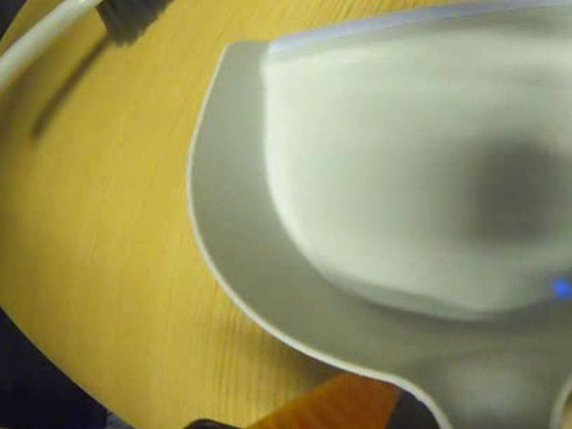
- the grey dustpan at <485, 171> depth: 15.3 centimetres
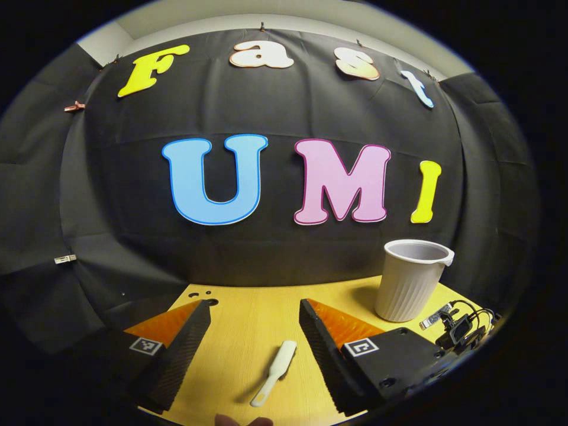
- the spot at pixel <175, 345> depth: 6.5 centimetres
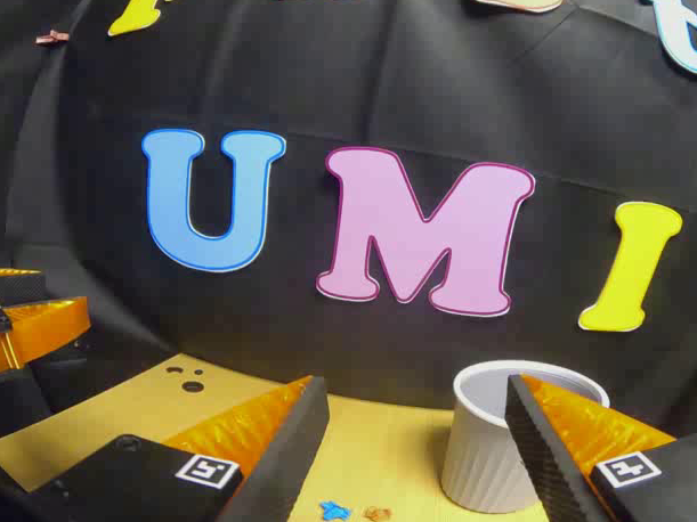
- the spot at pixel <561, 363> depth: 66.1 centimetres
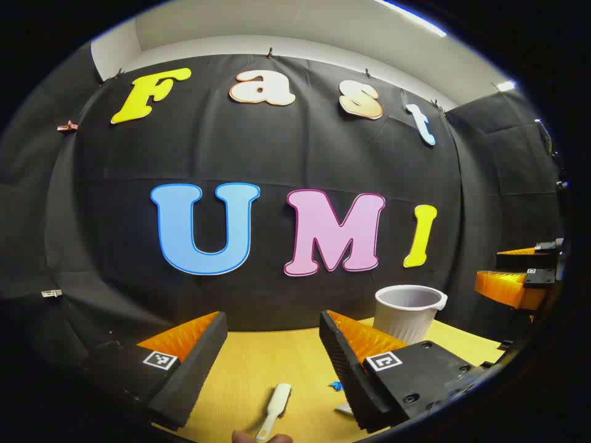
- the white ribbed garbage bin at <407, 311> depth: 39.7 centimetres
